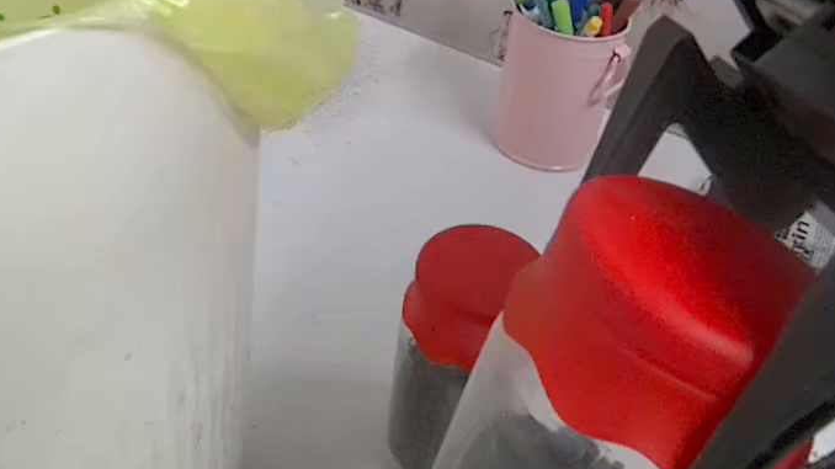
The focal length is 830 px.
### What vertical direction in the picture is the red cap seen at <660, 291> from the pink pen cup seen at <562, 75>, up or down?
down

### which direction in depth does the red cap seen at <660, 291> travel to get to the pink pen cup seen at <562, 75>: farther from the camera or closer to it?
farther

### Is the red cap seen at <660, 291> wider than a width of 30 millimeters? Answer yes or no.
yes

